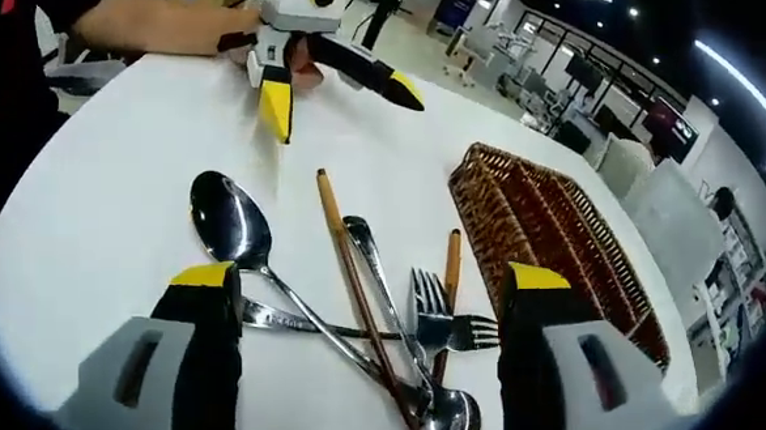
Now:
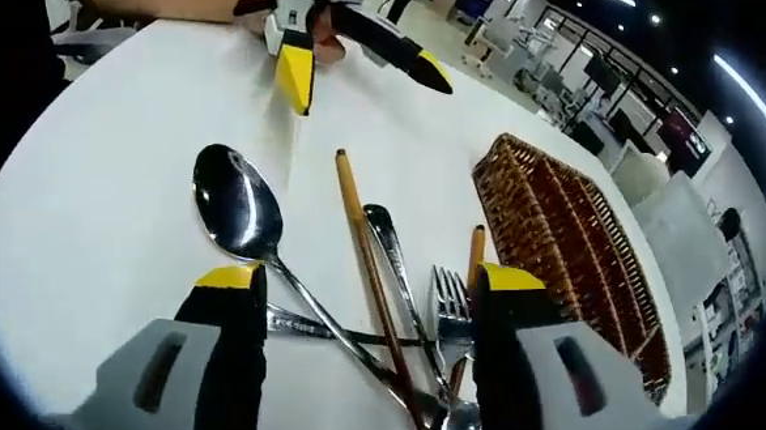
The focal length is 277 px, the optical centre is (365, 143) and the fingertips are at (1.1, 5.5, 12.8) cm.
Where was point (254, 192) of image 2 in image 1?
[244, 212]
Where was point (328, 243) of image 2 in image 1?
[312, 252]
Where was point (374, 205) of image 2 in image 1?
[353, 217]
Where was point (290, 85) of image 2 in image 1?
[272, 118]
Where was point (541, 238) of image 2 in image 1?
[513, 237]
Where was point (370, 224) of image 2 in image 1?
[350, 233]
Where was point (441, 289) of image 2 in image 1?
[419, 288]
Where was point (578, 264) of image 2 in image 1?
[557, 259]
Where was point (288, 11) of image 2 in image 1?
[266, 46]
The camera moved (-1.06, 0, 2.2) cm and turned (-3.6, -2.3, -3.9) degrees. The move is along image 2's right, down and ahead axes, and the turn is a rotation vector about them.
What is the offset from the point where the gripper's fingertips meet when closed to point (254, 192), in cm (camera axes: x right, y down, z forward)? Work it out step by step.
Same point in image 1: (244, 212)
Lens distortion: small
With the camera's turn undone = (244, 212) rotated by (3.6, 2.3, 3.9) degrees = (255, 185)
Parallax in y = 185 − 192 = -7 px, too small to triangulate
Depth ≈ 14.6 cm
Right of the camera ≈ -6.3 cm
Down from the camera ≈ 2.8 cm
Offset = (right, down, depth) − fingertips = (-6.3, 2.8, 14.6) − (1.1, 5.5, 12.8) = (-7.4, -2.7, 1.8) cm
Would the fingertips close on that exact spot? no
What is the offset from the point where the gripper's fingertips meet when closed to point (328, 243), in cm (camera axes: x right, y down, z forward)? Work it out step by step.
Same point in image 1: (312, 252)
Lens distortion: too large to triangulate
Depth ≈ 16.0 cm
Right of the camera ≈ -2.2 cm
Down from the camera ≈ 6.1 cm
Offset = (right, down, depth) − fingertips = (-2.2, 6.1, 16.0) − (1.1, 5.5, 12.8) = (-3.3, 0.6, 3.2) cm
Would the fingertips close on that exact spot? no
